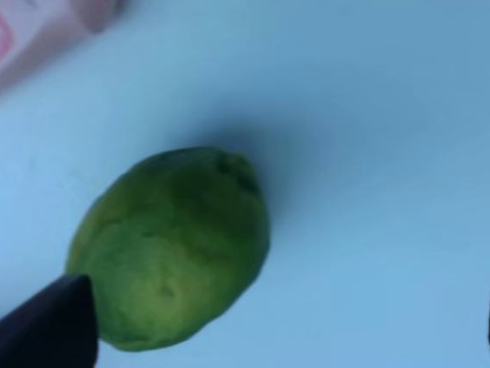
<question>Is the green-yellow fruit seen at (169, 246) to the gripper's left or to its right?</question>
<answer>I'm going with left.</answer>
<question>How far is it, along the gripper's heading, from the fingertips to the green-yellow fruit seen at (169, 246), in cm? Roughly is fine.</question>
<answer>3 centimeters more.</answer>
